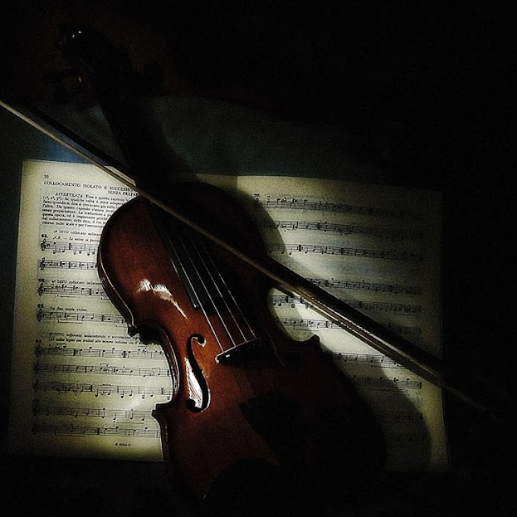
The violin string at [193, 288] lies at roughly 56.5 cm from the camera.
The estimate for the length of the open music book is 52.1 cm.
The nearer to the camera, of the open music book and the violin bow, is the violin bow.
